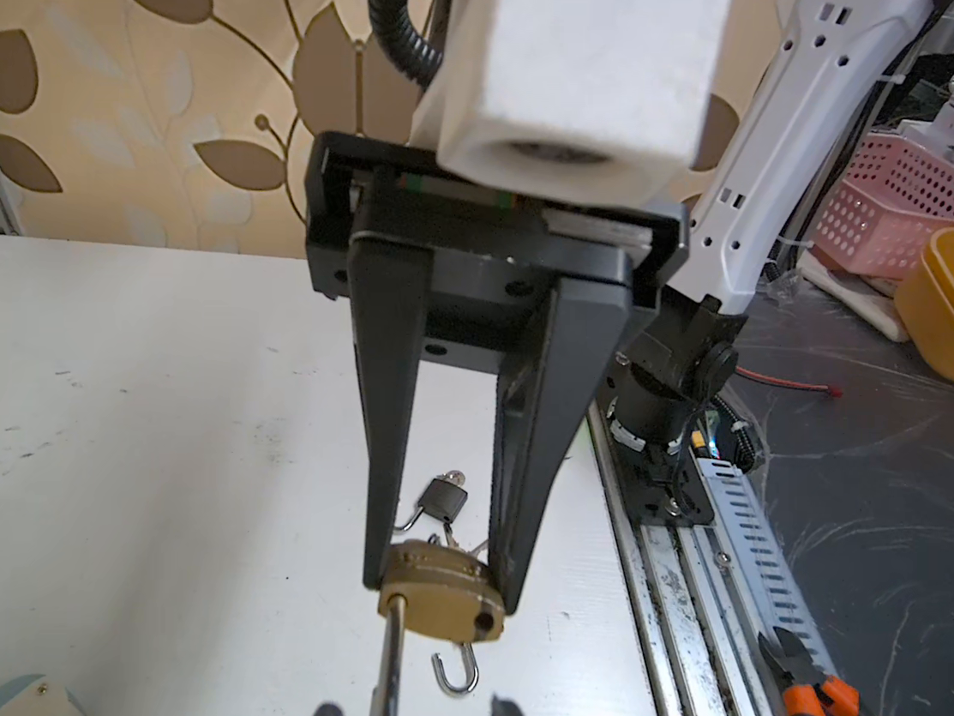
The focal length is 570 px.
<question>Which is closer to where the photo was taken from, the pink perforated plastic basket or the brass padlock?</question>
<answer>the brass padlock</answer>
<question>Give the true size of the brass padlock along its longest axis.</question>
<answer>3.0 cm</answer>
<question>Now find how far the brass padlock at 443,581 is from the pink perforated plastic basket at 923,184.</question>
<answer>111.9 cm</answer>
